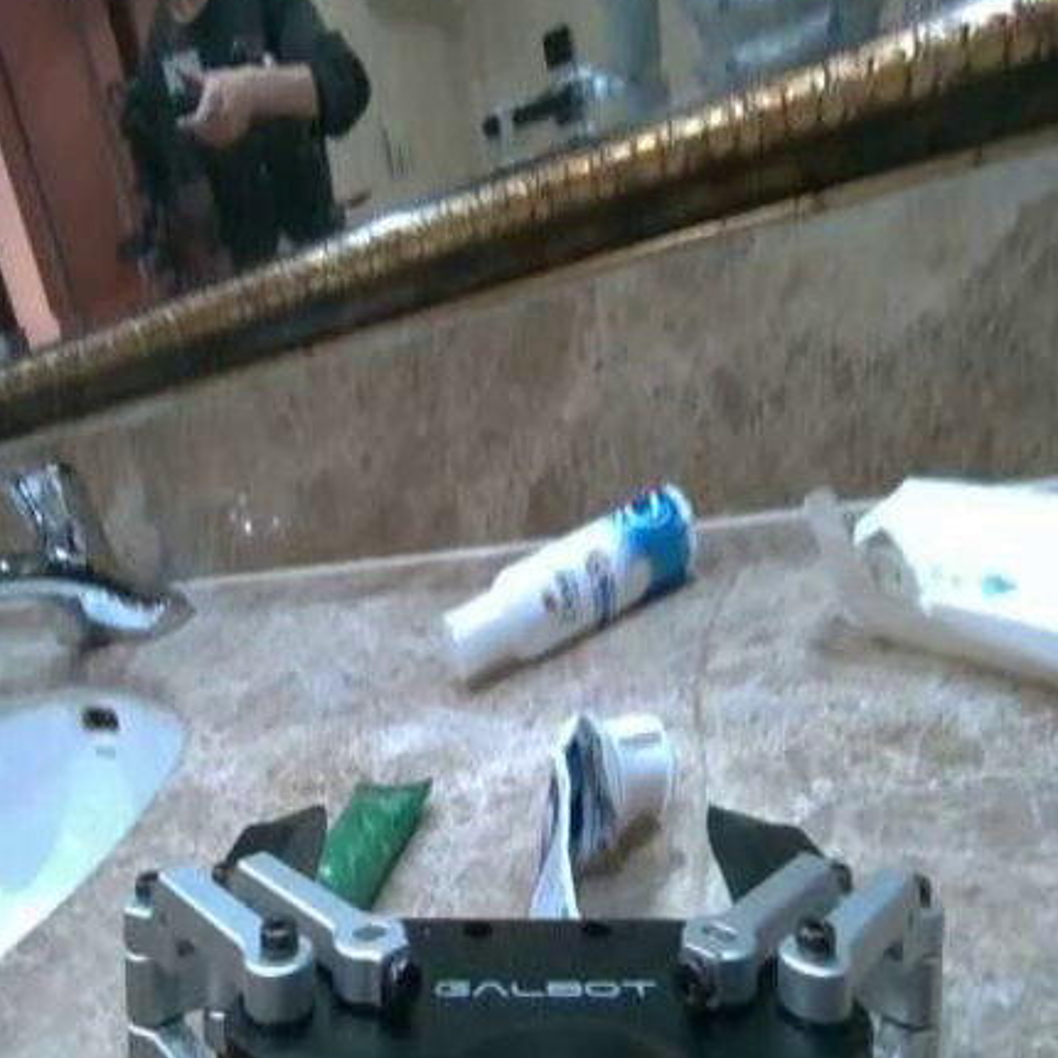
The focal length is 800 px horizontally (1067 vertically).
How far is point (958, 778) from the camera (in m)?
0.27
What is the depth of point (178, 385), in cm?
65.7
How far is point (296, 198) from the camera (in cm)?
158.4
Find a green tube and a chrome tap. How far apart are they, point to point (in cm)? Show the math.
Green tube: at (380, 818), depth ≈ 31.7 cm
Chrome tap: at (72, 572), depth ≈ 61.9 cm
Offset in the image plane ≈ 28.6 cm
Depth offset = 61.9 - 31.7 = 30.2 cm
Straight-line distance = √(offset in the image plane² + depth offset²) = √(28.6² + 30.2²) = 41.6 cm
